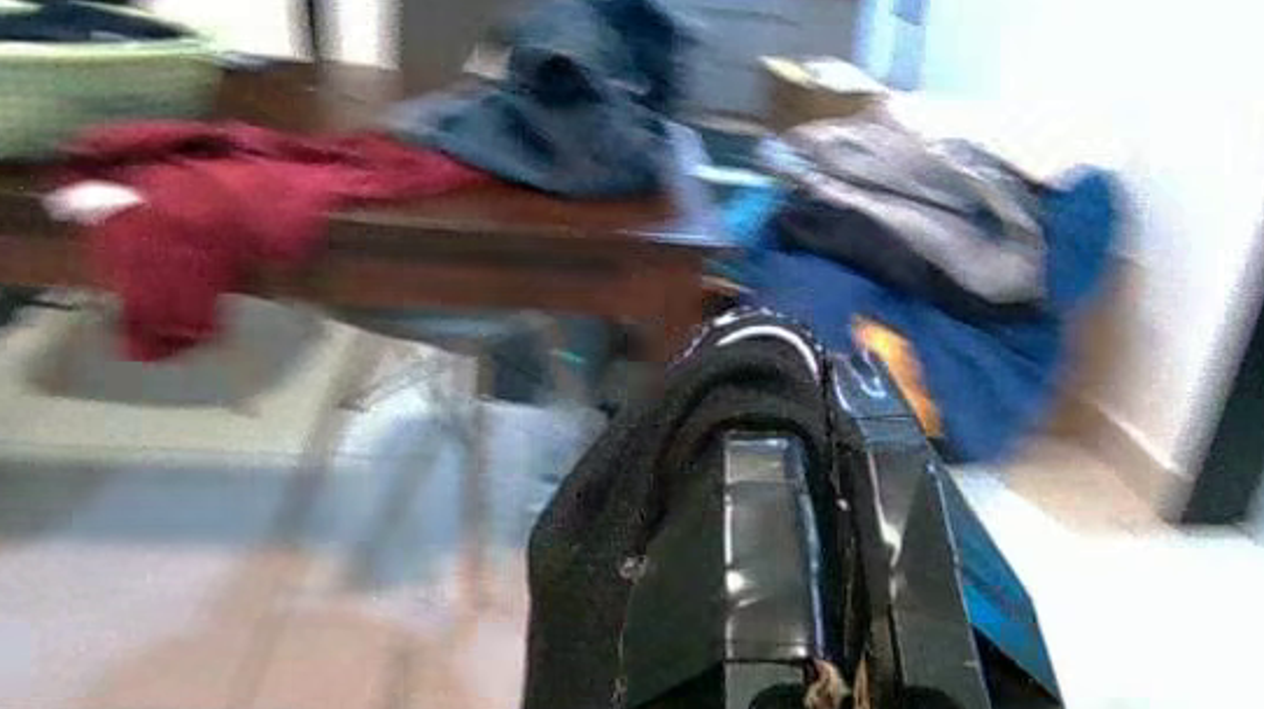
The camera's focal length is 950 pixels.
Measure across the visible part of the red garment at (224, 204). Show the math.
Actual size ≈ 23.9 cm
Edges: (94, 259), (386, 137)
Size in the image = √((386 - 94)² + (259 - 137)²) = 316 px
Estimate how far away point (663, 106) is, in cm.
87.4
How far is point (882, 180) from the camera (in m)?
0.872
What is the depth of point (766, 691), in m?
0.062
